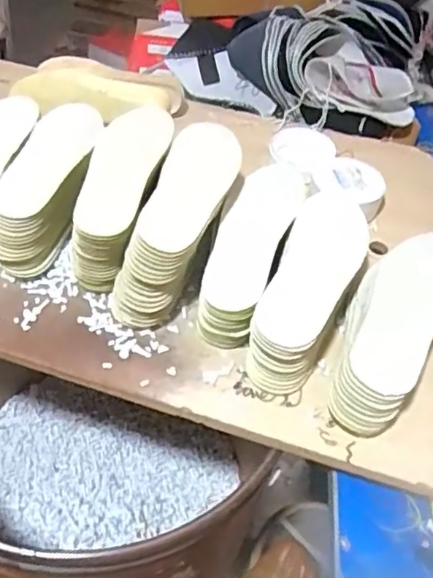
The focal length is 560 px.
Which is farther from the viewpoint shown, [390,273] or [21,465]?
[21,465]

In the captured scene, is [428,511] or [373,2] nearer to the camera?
[428,511]

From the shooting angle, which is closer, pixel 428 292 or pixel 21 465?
pixel 428 292

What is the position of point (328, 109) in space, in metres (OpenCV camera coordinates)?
(0.193, -0.310, 0.959)

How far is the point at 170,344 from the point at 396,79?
0.664 m

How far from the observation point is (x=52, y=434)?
3.574 feet

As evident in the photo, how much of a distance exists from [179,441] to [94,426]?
16.8 centimetres

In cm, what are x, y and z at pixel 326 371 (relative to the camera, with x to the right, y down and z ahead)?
(12.4, 9.3, 67.0)

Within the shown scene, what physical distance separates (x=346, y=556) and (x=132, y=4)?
2.458 meters

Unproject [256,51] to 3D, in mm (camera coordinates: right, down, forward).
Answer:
(72, -425, 972)

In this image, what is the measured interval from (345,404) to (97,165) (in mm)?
430

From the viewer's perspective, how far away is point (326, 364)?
675 mm

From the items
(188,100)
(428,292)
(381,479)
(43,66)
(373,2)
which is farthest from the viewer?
(373,2)

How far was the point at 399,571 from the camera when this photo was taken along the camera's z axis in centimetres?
59.1

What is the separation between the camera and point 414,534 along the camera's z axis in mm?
617

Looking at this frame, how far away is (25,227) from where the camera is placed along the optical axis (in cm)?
64.1

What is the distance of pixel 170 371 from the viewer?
645 millimetres

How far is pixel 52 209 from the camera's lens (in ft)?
2.181

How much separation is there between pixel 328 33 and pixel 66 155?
0.548m

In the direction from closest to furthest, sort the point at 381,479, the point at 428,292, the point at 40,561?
the point at 40,561, the point at 381,479, the point at 428,292

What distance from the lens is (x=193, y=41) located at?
1.019 metres

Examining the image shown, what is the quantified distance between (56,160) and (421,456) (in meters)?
0.531

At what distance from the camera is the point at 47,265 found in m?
0.706
